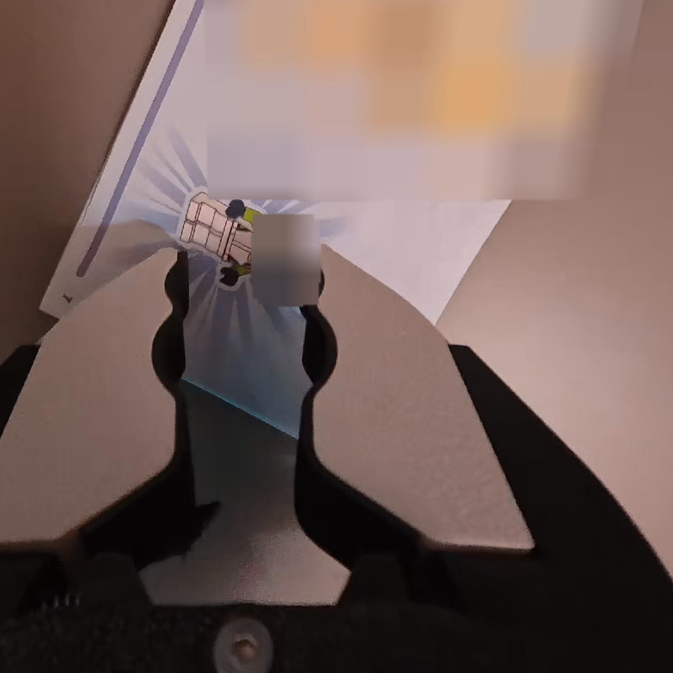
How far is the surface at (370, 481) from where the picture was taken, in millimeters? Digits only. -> 74
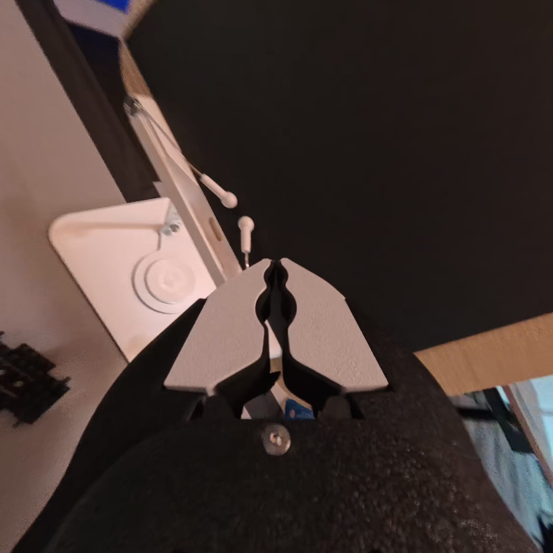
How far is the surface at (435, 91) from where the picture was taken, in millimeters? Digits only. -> 118
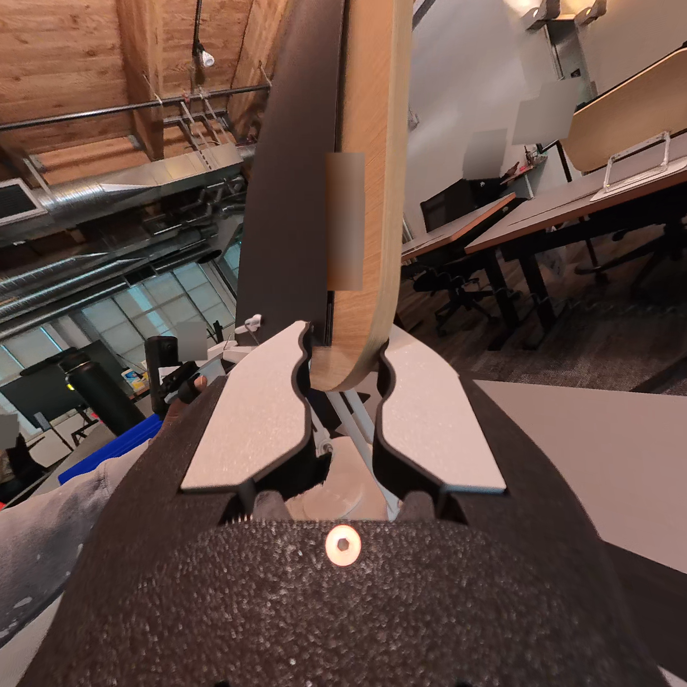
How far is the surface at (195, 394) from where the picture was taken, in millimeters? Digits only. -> 379
